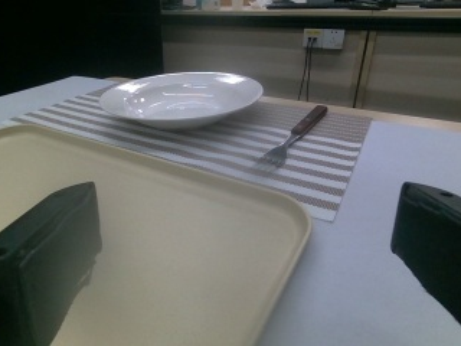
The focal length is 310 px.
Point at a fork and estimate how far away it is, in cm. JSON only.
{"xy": [291, 134], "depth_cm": 35.9}
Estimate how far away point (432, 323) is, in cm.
15.7
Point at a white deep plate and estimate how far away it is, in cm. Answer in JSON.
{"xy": [179, 98], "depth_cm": 47.3}
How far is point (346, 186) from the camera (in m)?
0.268
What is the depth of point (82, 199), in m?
0.079
